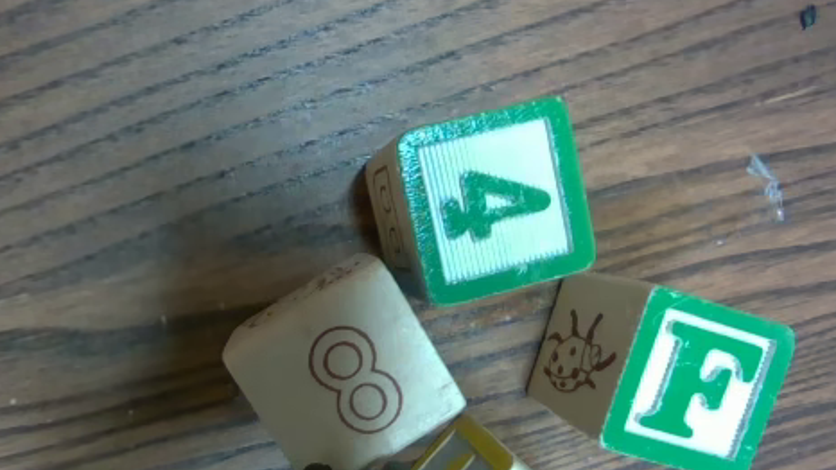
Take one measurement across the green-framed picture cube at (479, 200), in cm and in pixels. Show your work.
Physical span ≈ 2.8 cm
Endpoints: (460, 119), (501, 290)
Span in the image = sqrt((501 - 460)^2 + (290 - 119)^2) = 176 px
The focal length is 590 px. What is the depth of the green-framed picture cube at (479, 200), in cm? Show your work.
Depth = focal length * physical span / span in the image = 590 * 2.8 / 176 = 9.4 cm
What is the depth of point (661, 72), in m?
0.13
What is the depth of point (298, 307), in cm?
9.3
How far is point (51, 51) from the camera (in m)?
0.11
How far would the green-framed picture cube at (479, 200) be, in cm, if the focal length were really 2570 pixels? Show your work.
Depth = focal length * physical span / span in the image = 2570 * 2.8 / 176 = 40.9 cm
